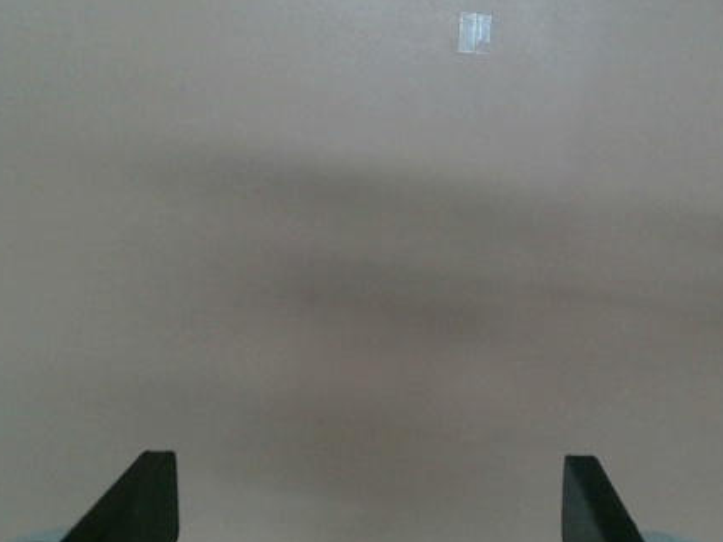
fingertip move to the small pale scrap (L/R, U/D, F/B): Right: 5.7 centimeters, up: 17.9 centimeters and forward: 36.8 centimeters
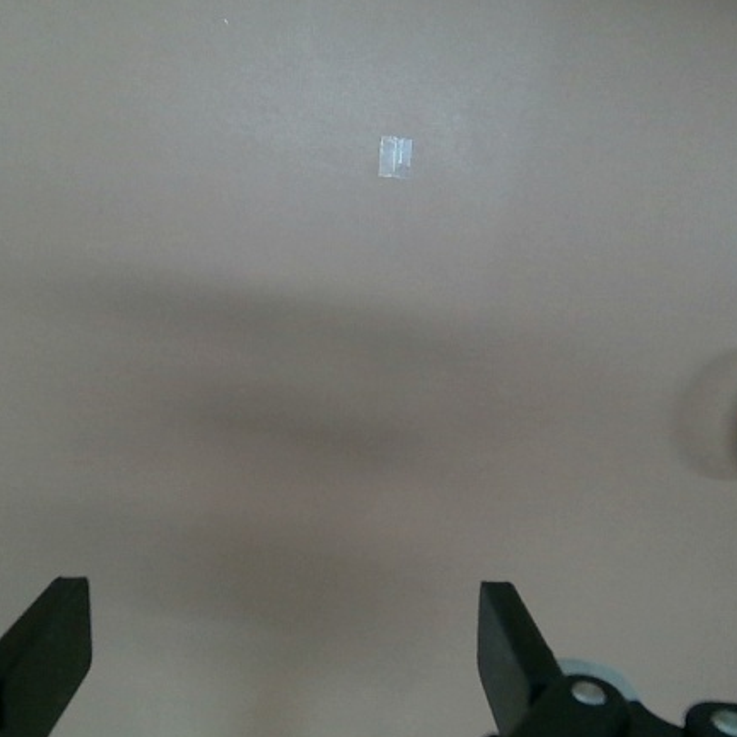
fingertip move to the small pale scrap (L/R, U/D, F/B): Right: 6.3 centimeters, up: 18.3 centimeters and forward: 36.9 centimeters
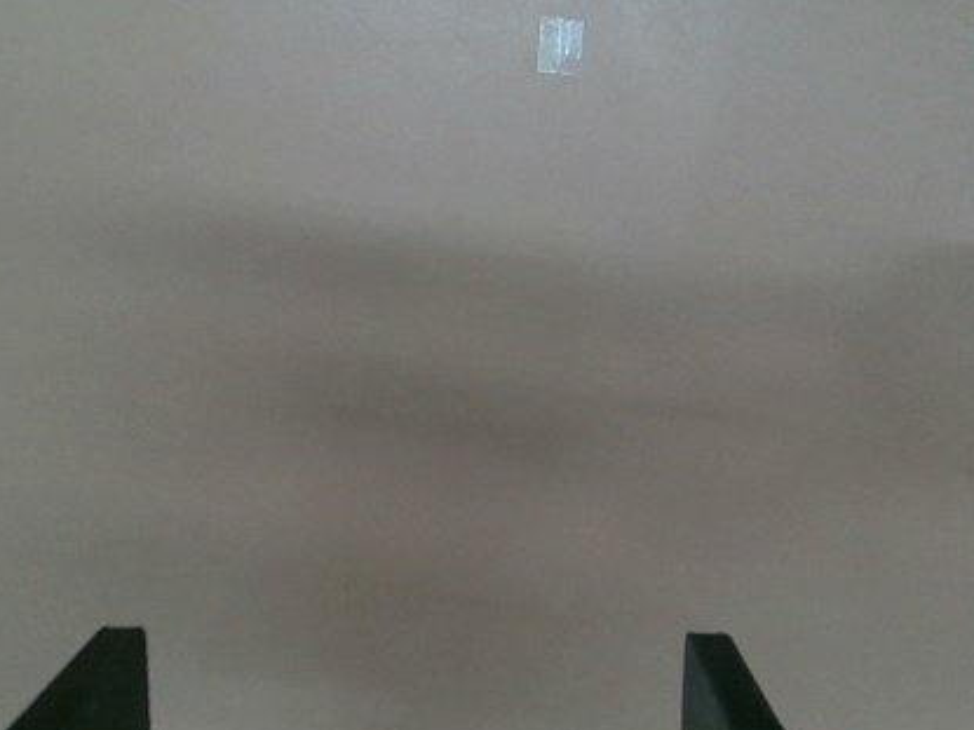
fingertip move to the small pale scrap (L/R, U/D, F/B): Right: 5.7 centimeters, up: 18.3 centimeters and forward: 36.8 centimeters
